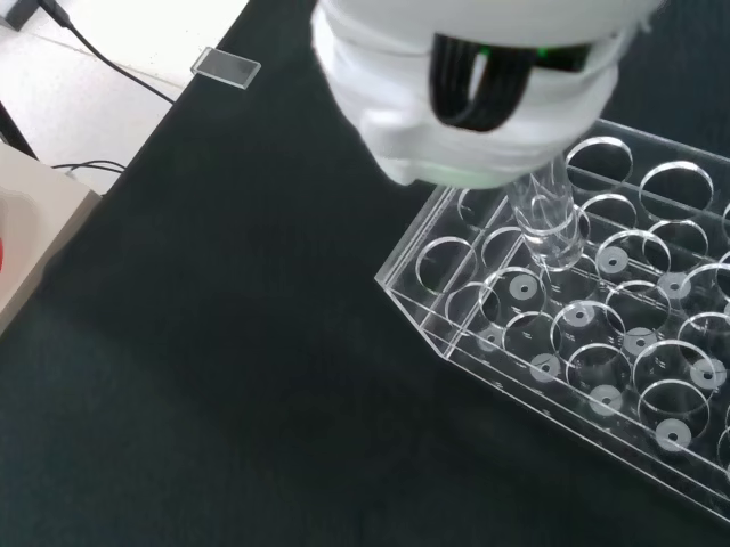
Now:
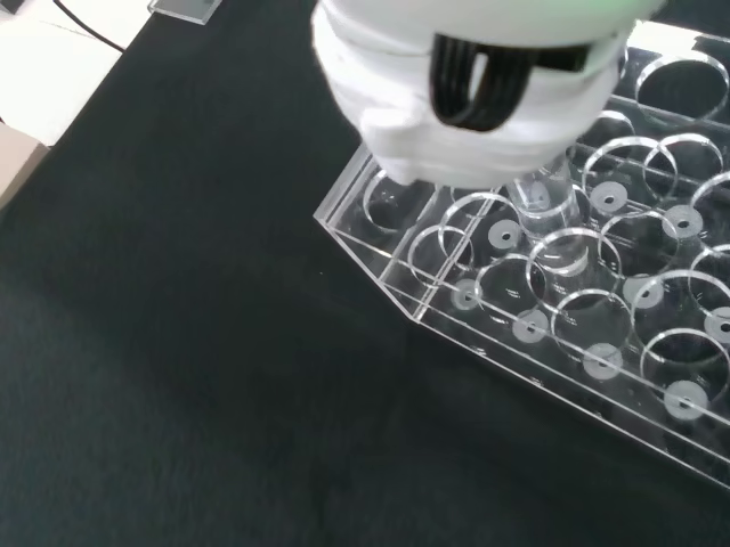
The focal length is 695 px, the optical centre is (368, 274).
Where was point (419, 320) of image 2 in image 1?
[448, 358]
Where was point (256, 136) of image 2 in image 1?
[299, 189]
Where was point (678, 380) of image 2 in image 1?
[667, 418]
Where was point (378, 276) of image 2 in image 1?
[419, 323]
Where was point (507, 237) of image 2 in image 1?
[525, 289]
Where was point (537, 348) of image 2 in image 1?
[549, 387]
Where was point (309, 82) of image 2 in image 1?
[347, 143]
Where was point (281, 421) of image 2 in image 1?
[326, 442]
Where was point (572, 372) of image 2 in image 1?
[578, 409]
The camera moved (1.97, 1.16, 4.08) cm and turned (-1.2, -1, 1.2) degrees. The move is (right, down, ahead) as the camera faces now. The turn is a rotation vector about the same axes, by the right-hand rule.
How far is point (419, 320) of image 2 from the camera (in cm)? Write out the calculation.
Same point in image 1: (448, 358)
Lens distortion: small
With the camera's turn undone = (448, 358) rotated by (1.2, 1, -1.2) degrees = (462, 342)
Disparity in x = 462 − 419 = 43 px
Pixels from centre = 462 − 368 = 94 px
Depth = (focal length × move right − pixels from centre × move ahead) / disparity = (695 × 1.97 − 94 × 4.08) / 43 = (1369.15 − 383.52) / 43 = 985.63 / 43 = 22.9 cm
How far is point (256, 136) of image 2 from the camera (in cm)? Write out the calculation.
Same point in image 1: (299, 189)
Lens distortion: small
With the camera's turn undone = (299, 189) rotated by (1.2, 1, -1.2) degrees = (309, 176)
Disparity in x = 309 − 256 = 53 px
Pixels from centre = 309 − 368 = -59 px
Depth = (focal length × move right − pixels from centre × move ahead) / disparity = (695 × 1.97 − (-59) × 4.08) / 53 = (1369.15 − (-240.72)) / 53 = 1609.87 / 53 = 30.4 cm
